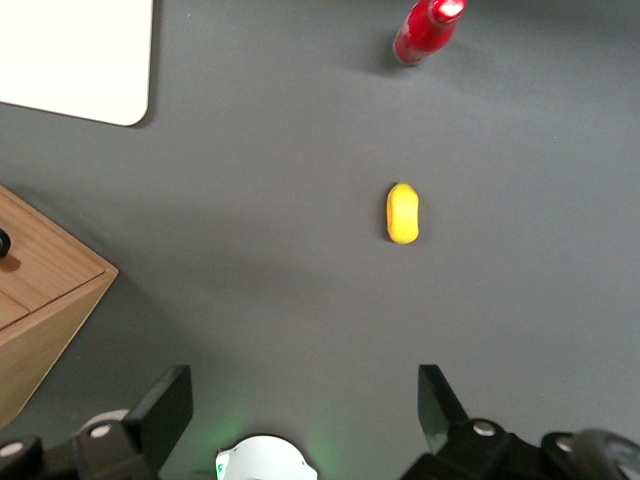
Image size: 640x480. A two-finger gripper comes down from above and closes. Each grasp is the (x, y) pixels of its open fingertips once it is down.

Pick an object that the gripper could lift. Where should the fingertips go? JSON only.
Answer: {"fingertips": [[380, 212], [420, 212]]}

